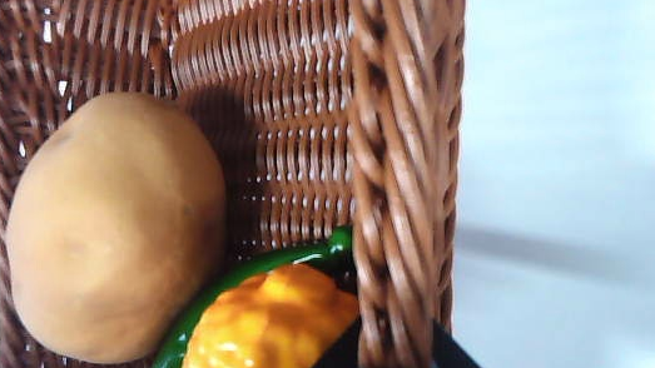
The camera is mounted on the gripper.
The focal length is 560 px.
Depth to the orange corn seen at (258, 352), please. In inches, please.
About 5 inches from the camera.
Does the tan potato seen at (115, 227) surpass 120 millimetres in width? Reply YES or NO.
NO
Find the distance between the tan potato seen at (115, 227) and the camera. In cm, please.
The depth is 17 centimetres.
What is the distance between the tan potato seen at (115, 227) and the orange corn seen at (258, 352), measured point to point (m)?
I'd say 0.06 metres.
